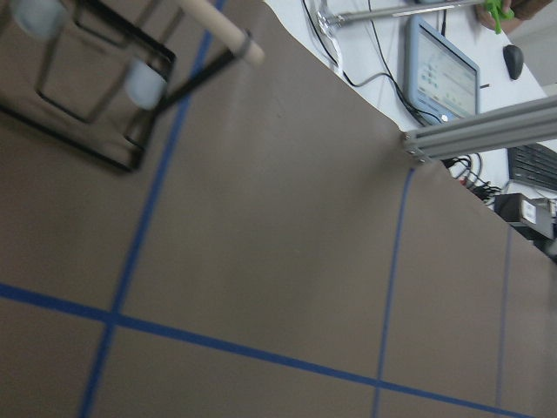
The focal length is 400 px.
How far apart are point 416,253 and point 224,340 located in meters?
0.375

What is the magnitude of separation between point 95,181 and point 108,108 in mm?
73

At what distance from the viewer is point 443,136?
62.3cm

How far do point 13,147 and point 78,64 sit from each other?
99 millimetres

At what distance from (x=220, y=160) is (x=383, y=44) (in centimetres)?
50.9

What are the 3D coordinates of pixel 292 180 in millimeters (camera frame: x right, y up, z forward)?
(19, 39, 524)

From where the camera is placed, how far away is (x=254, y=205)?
1.586 ft

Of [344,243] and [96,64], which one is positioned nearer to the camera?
[96,64]

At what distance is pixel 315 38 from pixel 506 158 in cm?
72.7

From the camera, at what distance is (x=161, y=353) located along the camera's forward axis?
0.401 meters

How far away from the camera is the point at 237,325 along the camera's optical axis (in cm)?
45.5

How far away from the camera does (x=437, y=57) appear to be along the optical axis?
2.894 ft

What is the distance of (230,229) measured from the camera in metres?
0.461

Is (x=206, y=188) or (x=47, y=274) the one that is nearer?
(x=47, y=274)

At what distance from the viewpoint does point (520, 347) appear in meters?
0.866

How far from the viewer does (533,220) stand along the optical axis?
37.34 inches

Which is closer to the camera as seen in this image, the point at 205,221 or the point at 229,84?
the point at 205,221

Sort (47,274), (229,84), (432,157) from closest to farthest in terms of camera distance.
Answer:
(47,274)
(229,84)
(432,157)

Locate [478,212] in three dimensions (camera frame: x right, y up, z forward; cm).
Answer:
(40.1, -0.3, 81.2)

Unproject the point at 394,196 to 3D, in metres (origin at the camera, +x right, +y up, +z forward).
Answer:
(0.187, 0.023, 0.650)

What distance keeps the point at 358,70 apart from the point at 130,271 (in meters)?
0.552

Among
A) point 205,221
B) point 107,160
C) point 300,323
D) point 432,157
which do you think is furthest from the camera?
point 432,157

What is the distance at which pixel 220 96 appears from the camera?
46.8 cm
